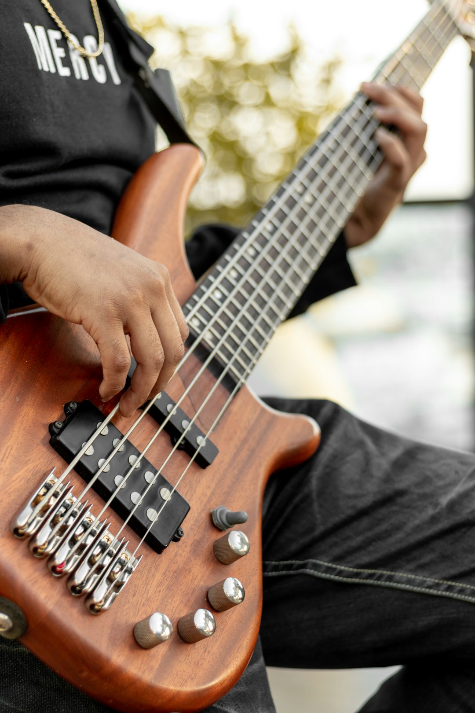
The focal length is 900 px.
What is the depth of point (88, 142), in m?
0.743
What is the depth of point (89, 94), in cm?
76.5
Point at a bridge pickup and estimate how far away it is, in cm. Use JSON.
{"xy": [117, 471], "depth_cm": 58.6}
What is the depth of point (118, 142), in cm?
78.6
